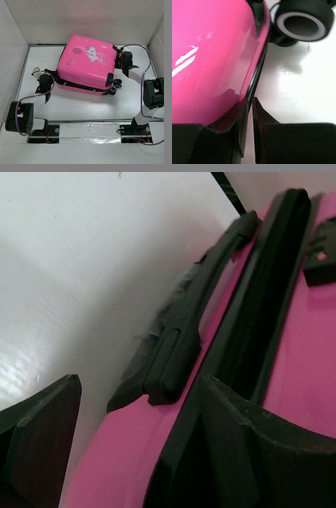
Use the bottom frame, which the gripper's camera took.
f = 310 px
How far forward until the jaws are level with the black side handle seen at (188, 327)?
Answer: ~5 cm
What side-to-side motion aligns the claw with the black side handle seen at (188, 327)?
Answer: right by 3 cm
